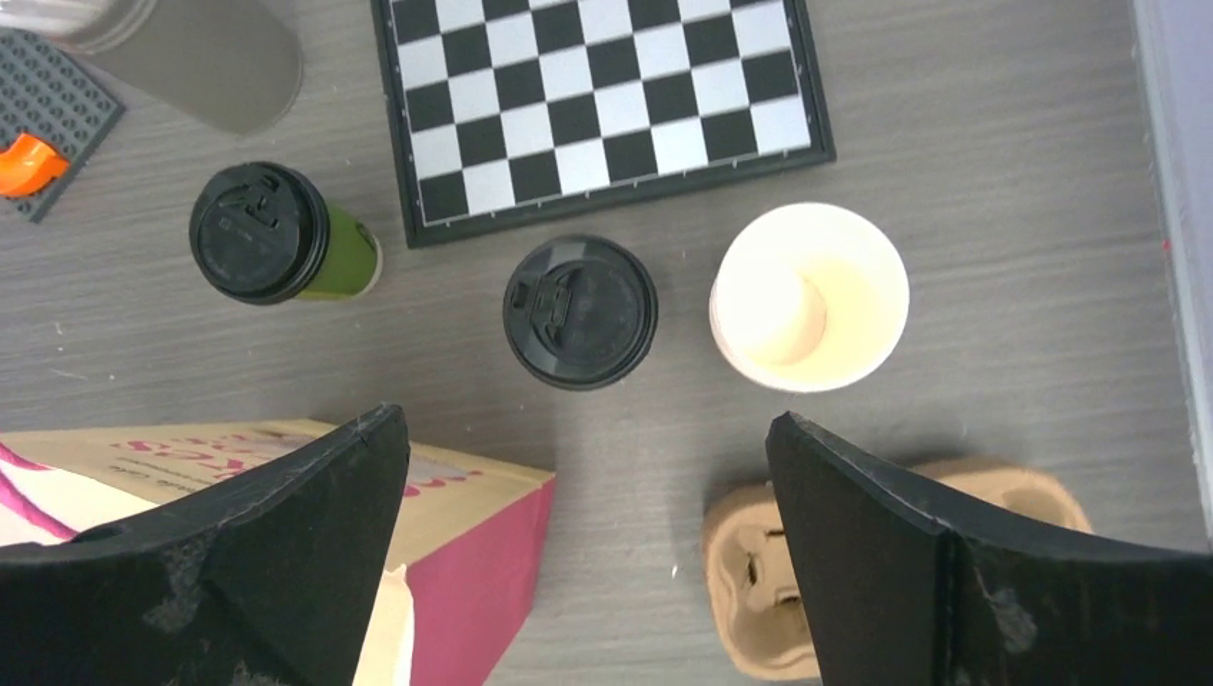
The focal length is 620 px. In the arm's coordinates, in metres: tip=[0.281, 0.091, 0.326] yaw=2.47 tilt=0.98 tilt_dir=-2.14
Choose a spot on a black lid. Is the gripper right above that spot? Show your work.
Black lid: at (578, 293)
Going straight down, the gripper lands at: (655, 414)
Gap right in the picture ≈ -0.036 m
Gap up in the picture ≈ 0.068 m
Picture right, in the arm's axes = (cos(yaw), sin(yaw)) = (cos(2.47), sin(2.47)) = (-0.783, 0.622)
Picture up, in the arm's axes = (-sin(yaw), cos(yaw)) = (-0.622, -0.783)
Move = gap right · picture right + gap up · picture up = -0.036 · (-0.783, 0.622) + 0.068 · (-0.622, -0.783) = (-0.014, -0.076) m
New position = tip + move = (0.281, 0.091) + (-0.014, -0.076) = (0.267, 0.015) m
Distance to move = √((-0.014)² + (-0.076)²) = 0.077 m
Lined up (within 0.02 m)? 0.077 ≥ 0.02, so no
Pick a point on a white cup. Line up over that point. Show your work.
White cup: at (810, 292)
Going straight down, the gripper lands at: (655, 414)
Gap right in the picture ≈ 0.097 m
Gap up in the picture ≈ 0.073 m
Picture right, in the arm's axes = (cos(yaw), sin(yaw)) = (cos(2.47), sin(2.47)) = (-0.783, 0.622)
Picture up, in the arm's axes = (-sin(yaw), cos(yaw)) = (-0.622, -0.783)
Move = gap right · picture right + gap up · picture up = 0.097 · (-0.783, 0.622) + 0.073 · (-0.622, -0.783) = (-0.121, 0.003) m
New position = tip + move = (0.281, 0.091) + (-0.121, 0.003) = (0.160, 0.094) m
Distance to move = √((-0.121)² + 0.003²) = 0.121 m
Lined up already (within 0.02 m)? 0.121 ≥ 0.02, so no
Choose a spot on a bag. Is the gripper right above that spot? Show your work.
Bag: at (86, 478)
Going straight down, the gripper lands at: (655, 414)
Gap right in the picture ≈ -0.187 m
Gap up in the picture ≈ -0.020 m
Picture right, in the arm's axes = (cos(yaw), sin(yaw)) = (cos(2.47), sin(2.47)) = (-0.783, 0.622)
Picture up, in the arm's axes = (-sin(yaw), cos(yaw)) = (-0.622, -0.783)
Move = gap right · picture right + gap up · picture up = -0.187 · (-0.783, 0.622) + (-0.020) · (-0.622, -0.783) = (0.159, -0.101) m
New position = tip + move = (0.281, 0.091) + (0.159, -0.101) = (0.440, -0.010) m
Distance to move = √(0.159² + (-0.101)²) = 0.188 m
Lined up (within 0.02 m)? 0.188 ≥ 0.02, so no
